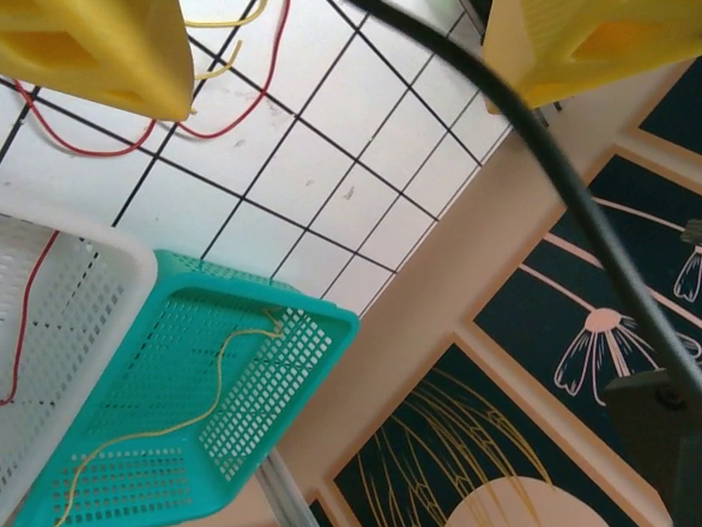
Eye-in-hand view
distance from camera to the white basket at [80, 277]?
15.7 inches
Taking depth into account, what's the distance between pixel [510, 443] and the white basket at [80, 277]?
21.7 inches
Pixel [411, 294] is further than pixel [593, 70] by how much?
27.8 inches
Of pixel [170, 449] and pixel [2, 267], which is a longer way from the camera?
pixel [170, 449]
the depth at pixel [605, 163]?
25.7 inches
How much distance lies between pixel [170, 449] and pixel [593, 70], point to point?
27.4 inches
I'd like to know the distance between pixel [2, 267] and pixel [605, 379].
25.7 inches
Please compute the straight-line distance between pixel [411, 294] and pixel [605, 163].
13.4 inches
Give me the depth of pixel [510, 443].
24.8 inches
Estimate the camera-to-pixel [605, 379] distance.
23.0 inches
